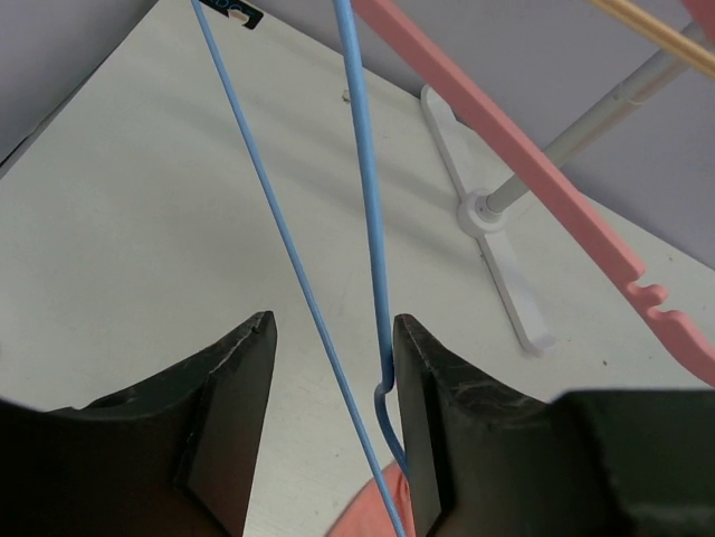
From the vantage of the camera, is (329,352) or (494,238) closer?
(329,352)

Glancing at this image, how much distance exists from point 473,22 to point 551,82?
0.114 meters

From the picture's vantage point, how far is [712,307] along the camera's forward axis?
0.618 m

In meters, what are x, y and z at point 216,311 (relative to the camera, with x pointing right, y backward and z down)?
(-0.139, -0.457, 0.040)

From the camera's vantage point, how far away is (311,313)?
480mm

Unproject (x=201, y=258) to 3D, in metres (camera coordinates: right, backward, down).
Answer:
(-0.158, -0.468, -0.015)

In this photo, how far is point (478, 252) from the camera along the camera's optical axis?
55.1cm

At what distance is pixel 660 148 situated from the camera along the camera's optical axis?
1.692ft

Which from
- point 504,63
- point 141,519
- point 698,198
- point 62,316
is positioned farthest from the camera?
point 698,198

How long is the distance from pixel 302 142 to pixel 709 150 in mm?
469

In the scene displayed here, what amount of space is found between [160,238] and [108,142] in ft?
0.413

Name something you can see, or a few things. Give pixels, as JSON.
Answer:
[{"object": "thin light-blue wire hanger", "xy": [372, 201]}]

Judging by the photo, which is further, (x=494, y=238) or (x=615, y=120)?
(x=494, y=238)

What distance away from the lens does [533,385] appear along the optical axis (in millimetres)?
519

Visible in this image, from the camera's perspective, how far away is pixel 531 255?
0.568 metres

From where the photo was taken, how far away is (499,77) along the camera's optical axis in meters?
0.533

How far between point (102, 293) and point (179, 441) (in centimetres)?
42.7

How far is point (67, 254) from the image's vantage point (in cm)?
43.8
